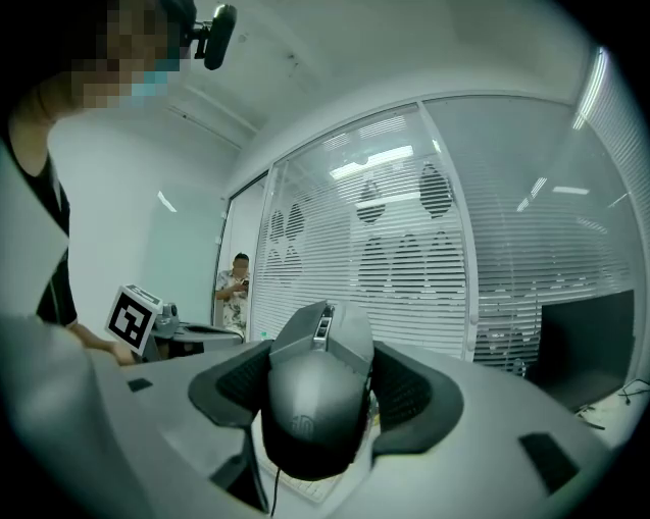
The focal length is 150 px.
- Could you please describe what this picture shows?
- A fisheye view of an office-like room shows a computer mouse held between two dark gripper fingers above a white surface, with two people and glass partitions with blinds in the background.
- What's the 3D distance pixel column 300, row 385 to pixel column 353, row 202? Tell me briefly.
- Straight line: 815 millimetres.
- Distance from pixel column 362, row 355 to pixel column 267, row 234? Tell me briefly.
- Best guess: 1163 millimetres.
- What is the distance between the camera and the grey mouse @ column 320, row 391? Tell me briefly.
- About 65 millimetres from the camera.
- Can you estimate how far the grey mouse @ column 320, row 391 is from pixel column 220, row 152? Tell me briefly.
- I get 2783 millimetres.
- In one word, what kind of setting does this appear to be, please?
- Office
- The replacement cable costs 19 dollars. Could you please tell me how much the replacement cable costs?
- 19 dollars
